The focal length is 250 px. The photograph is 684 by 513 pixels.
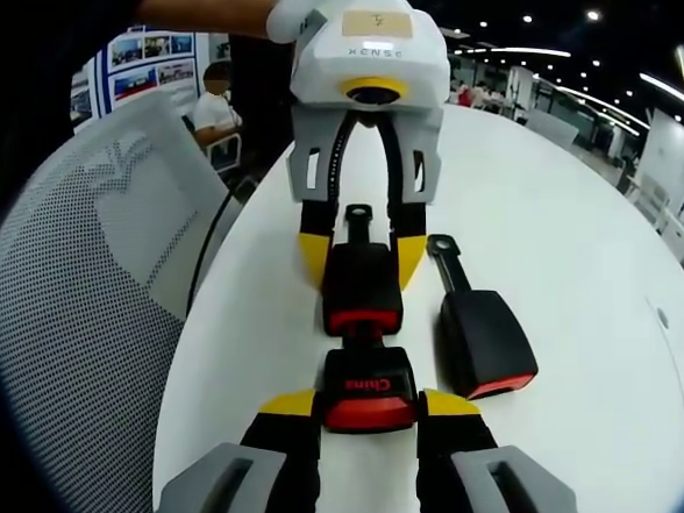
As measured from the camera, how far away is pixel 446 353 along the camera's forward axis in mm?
146

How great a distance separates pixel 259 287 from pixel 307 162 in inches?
4.26

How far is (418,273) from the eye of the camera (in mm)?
200

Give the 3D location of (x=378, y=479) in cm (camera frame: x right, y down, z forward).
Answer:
(1.7, 11.9, 9.1)

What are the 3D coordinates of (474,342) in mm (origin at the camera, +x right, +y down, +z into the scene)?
(75, 49, 121)

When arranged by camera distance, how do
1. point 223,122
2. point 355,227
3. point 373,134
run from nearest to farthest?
point 355,227 → point 373,134 → point 223,122

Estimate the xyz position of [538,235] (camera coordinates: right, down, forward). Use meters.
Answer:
(0.242, -0.031, 0.237)

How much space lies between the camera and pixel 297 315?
17.5 cm

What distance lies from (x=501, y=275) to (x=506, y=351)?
0.342 feet

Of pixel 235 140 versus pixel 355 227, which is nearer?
pixel 355 227

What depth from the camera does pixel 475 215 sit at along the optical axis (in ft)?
0.865

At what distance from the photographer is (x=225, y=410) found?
122 millimetres

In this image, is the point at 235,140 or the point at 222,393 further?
the point at 235,140

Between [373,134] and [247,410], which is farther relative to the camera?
[373,134]

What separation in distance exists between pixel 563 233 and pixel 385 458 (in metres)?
0.352

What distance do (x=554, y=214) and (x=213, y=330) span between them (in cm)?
45.9

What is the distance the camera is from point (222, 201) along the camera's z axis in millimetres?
279

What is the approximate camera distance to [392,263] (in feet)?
0.575

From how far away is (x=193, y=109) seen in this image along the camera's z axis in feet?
5.351

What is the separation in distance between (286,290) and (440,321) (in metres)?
0.120

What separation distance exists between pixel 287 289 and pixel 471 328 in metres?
0.138

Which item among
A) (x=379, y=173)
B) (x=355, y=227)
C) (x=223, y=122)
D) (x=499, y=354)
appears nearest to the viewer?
(x=499, y=354)

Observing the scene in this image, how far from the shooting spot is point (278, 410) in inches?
3.18
